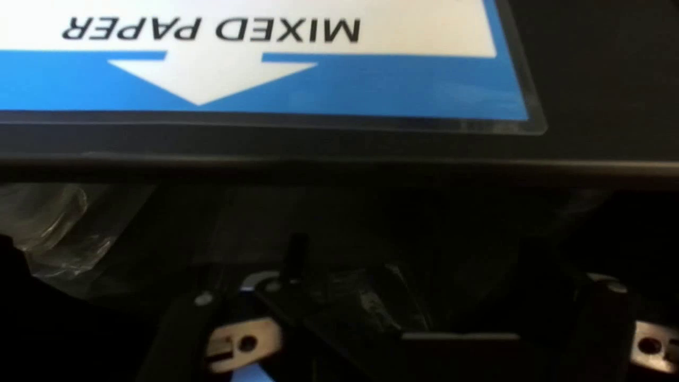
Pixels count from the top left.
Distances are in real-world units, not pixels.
The segment joining the spot at pixel (393, 99) and the spot at pixel (260, 37) has a length of 73 mm.
The depth of the spot at pixel (233, 290) is 488 mm.
The spot at pixel (577, 141) sits 158 mm from the camera.
Given the spot at pixel (260, 37) and the spot at pixel (64, 250), the farther one from the lens is the spot at pixel (64, 250).
Measured from the camera, the spot at pixel (393, 99) is 167 mm away.
The distance between the lens and the spot at pixel (574, 173) is 156 mm.
The Euclidean distance from the spot at pixel (577, 141) to the spot at pixel (64, 250) measures 340 mm.
